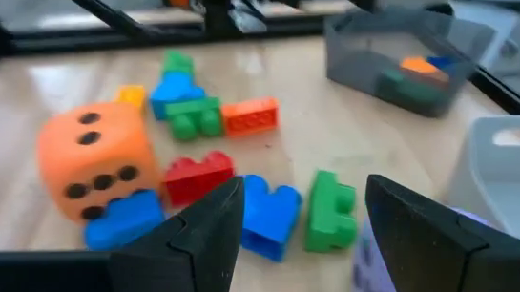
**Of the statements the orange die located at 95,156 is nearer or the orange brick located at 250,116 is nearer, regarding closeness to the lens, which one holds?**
The orange die is nearer

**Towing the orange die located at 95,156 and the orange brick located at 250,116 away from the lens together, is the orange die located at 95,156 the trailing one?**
Yes

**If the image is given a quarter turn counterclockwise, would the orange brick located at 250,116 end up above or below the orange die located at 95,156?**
Above

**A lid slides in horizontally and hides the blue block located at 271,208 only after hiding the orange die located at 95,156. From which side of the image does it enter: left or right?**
Left

